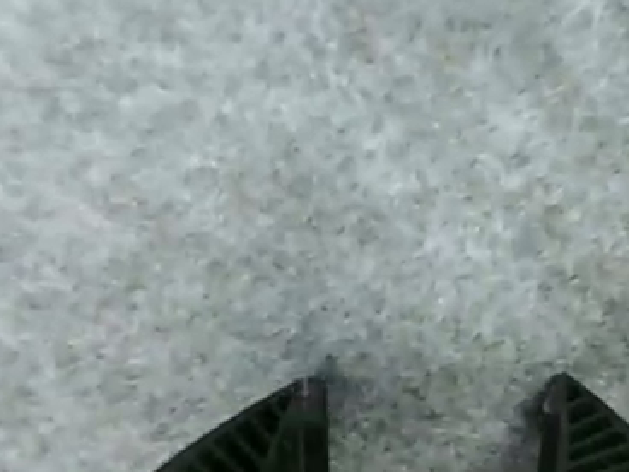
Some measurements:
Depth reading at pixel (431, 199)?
about 4.3 inches
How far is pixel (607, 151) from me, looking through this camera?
about 4.2 inches
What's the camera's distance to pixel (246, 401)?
about 4.7 inches
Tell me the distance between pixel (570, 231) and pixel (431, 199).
about 0.8 inches
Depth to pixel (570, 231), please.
about 4.3 inches
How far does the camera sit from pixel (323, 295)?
about 4.5 inches
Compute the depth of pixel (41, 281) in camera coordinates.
about 4.5 inches
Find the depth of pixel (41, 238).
about 4.5 inches
